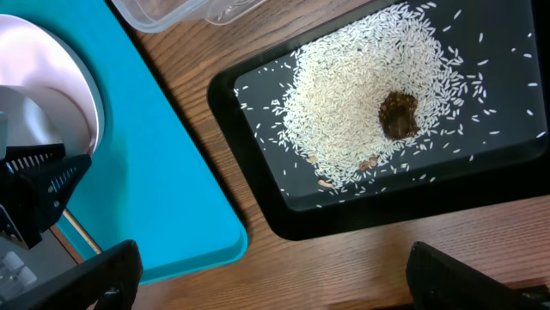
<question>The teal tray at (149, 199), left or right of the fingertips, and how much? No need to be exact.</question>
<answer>About 17 centimeters left.</answer>
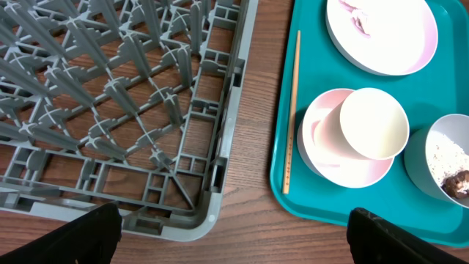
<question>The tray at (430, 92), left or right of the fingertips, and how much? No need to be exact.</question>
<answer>About 31 centimeters right.</answer>
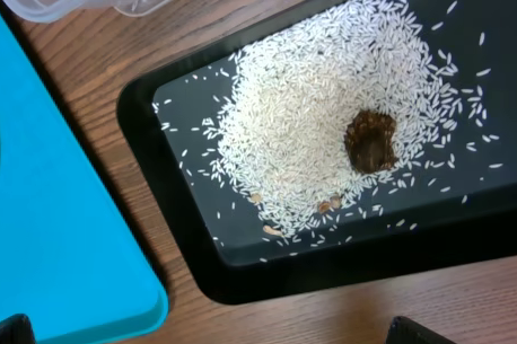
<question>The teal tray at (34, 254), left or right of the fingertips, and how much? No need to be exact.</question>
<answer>About 18 centimeters left.</answer>
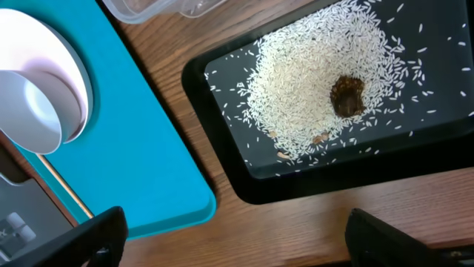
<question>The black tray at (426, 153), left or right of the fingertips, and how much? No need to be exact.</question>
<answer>About 20 centimeters right.</answer>
